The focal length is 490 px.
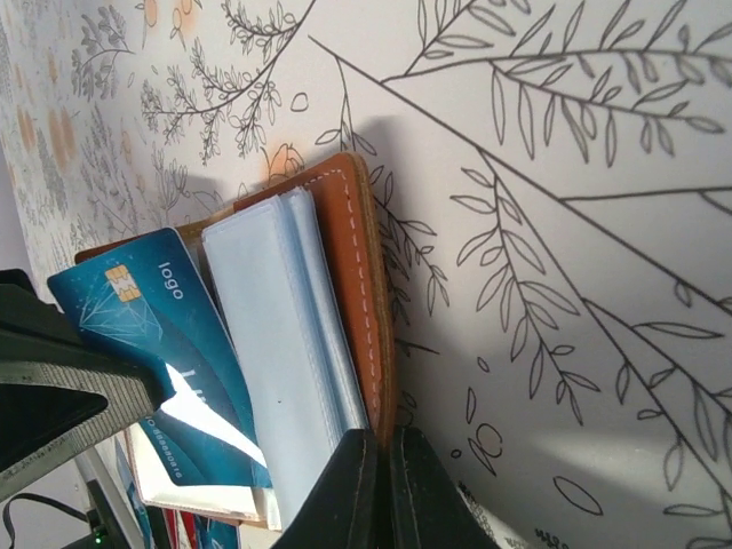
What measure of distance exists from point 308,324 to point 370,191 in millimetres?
29

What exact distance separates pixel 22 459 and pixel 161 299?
79 millimetres

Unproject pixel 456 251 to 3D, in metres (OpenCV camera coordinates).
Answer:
(0.015, -0.004, 0.081)

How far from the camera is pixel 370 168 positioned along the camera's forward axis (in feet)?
0.309

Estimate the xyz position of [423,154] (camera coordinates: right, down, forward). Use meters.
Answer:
(0.010, -0.020, 0.083)

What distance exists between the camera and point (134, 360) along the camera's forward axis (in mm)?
160

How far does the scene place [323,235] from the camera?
0.097m

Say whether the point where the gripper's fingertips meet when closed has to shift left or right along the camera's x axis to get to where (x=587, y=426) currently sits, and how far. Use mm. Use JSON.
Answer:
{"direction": "right", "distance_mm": 27}

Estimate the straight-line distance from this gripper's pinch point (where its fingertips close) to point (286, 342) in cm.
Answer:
3.2

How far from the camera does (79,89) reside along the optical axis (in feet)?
0.836

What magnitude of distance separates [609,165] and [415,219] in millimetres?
35

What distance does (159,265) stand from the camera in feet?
0.478

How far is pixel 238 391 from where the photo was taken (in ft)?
0.490

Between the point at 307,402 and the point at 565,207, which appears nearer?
the point at 565,207

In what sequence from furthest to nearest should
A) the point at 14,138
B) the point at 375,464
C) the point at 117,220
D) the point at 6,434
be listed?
the point at 14,138 > the point at 117,220 > the point at 6,434 > the point at 375,464

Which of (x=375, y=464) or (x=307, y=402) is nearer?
(x=375, y=464)

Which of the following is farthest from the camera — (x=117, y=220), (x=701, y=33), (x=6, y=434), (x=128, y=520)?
(x=128, y=520)

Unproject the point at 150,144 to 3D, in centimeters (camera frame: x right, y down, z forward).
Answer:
(-8.2, -4.9, 18.9)

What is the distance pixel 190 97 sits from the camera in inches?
5.97

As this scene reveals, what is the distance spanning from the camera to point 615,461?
0.067 m

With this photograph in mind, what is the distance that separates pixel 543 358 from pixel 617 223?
0.076 ft

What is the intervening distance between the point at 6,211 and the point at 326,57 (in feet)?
2.273

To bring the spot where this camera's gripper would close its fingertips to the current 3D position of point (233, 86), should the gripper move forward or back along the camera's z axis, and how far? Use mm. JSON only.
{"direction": "forward", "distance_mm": 34}

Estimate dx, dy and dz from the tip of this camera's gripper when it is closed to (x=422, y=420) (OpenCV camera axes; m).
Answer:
(0.007, -0.006, 0.003)

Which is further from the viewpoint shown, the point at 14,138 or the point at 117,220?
the point at 14,138

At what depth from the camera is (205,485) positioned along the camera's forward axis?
0.551 feet
